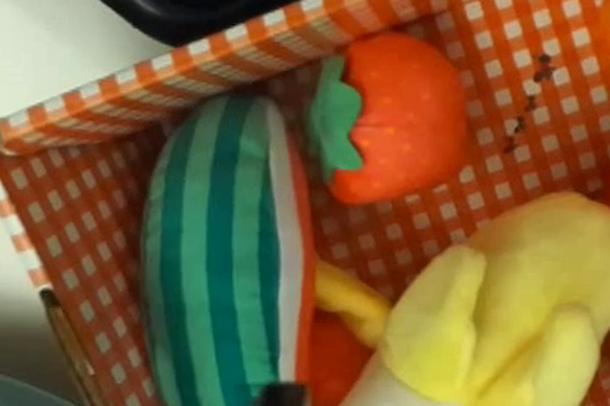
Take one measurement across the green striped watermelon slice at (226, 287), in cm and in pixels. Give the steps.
Physical span ≈ 4.9 cm
Endpoints: (142, 287), (307, 287)
Span in the image = 307 - 142 = 165 px
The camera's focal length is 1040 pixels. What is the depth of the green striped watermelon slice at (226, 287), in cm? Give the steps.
Distance from the camera = focal length * physical span / span in the image = 1040 * 4.9 / 165 = 30.9 cm
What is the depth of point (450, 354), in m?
0.299
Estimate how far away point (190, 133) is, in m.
0.323
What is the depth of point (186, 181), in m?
0.311
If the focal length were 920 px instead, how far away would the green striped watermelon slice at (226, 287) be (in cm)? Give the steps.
Distance from the camera = focal length * physical span / span in the image = 920 * 4.9 / 165 = 27.3 cm
